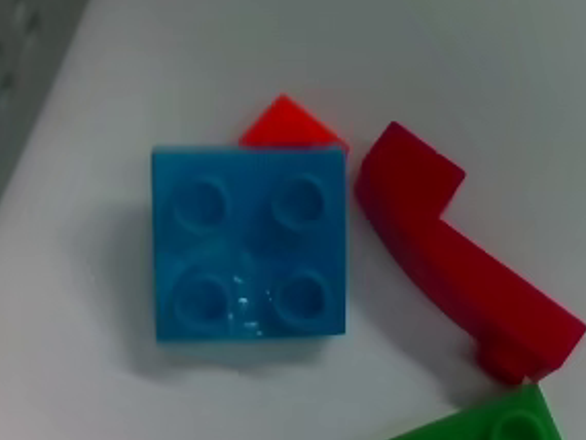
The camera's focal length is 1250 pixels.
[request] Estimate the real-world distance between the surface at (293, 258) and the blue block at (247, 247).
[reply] Approximately 0.007 m
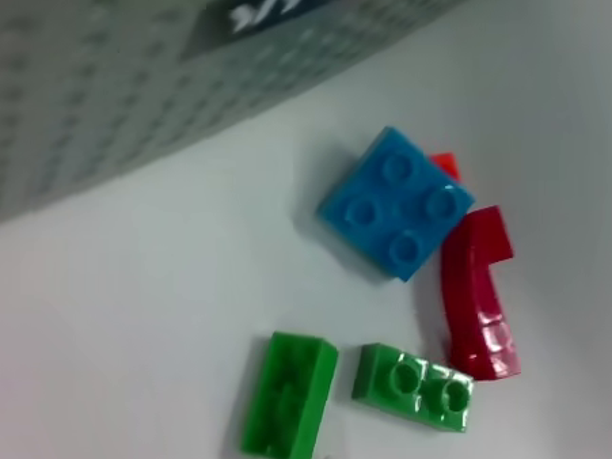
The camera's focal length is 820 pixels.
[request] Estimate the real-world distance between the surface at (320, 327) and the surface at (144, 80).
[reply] Approximately 0.114 m
